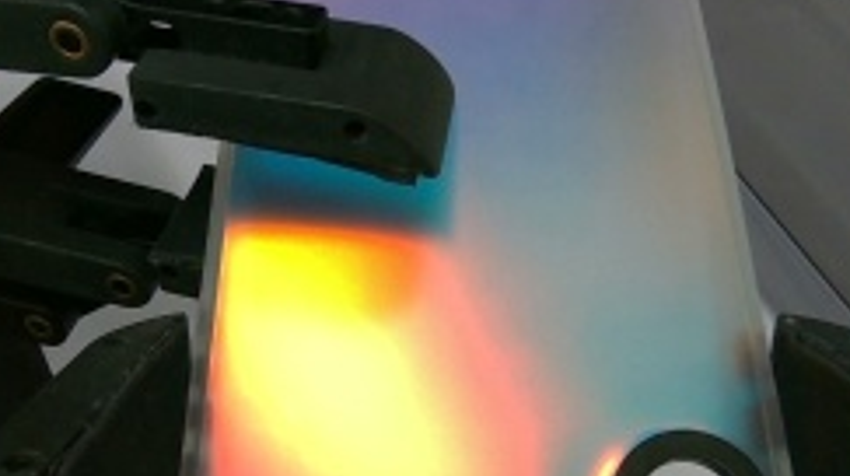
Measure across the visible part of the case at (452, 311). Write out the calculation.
Real span ≈ 6.7 cm
Endpoints: (204, 311), (760, 311)
Span in pixels = 760 - 204 = 556 px
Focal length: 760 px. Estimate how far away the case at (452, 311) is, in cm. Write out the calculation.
Depth = focal length × real span / span in pixels = 760 × 6.7 / 556 = 9.2 cm
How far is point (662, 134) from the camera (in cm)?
10.0
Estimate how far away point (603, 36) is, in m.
0.108
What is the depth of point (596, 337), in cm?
8.9
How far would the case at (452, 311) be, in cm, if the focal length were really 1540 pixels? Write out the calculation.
Depth = focal length × real span / span in pixels = 1540 × 6.7 / 556 = 18.6 cm
